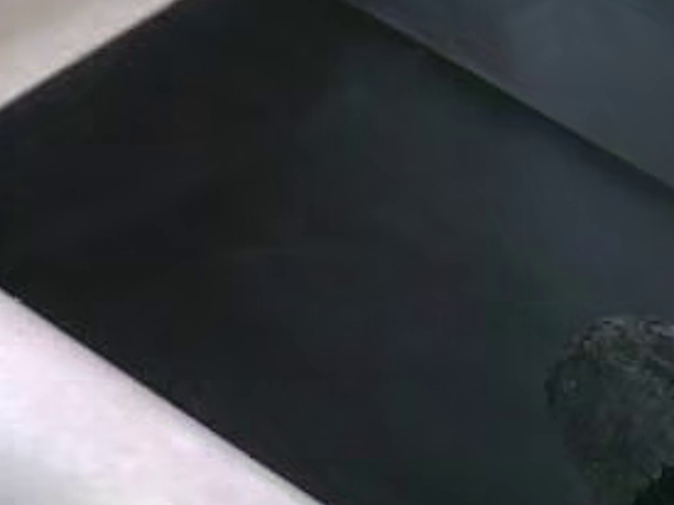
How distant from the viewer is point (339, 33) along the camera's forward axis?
38.9cm

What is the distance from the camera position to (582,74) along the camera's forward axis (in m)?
0.429

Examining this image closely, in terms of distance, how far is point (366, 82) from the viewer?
1.214 ft

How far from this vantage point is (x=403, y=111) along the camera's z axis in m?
0.365

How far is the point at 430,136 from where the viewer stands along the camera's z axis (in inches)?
14.11

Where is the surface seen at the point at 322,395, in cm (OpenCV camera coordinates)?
(-0.4, 3.5, 24.4)

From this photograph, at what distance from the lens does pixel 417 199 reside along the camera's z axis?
326 millimetres

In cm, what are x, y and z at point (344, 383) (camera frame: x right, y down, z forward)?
(0.1, 3.3, 25.0)

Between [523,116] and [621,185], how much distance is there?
1.71 inches

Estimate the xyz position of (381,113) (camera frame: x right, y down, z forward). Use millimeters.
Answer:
(15, -49, 358)

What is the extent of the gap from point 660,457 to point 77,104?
241 millimetres

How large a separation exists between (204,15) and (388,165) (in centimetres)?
9.1

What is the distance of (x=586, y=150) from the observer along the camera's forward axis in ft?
1.265

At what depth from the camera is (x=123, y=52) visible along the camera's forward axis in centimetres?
32.6

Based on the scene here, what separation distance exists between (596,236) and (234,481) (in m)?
0.226

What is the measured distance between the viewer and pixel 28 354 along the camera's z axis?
0.146 meters
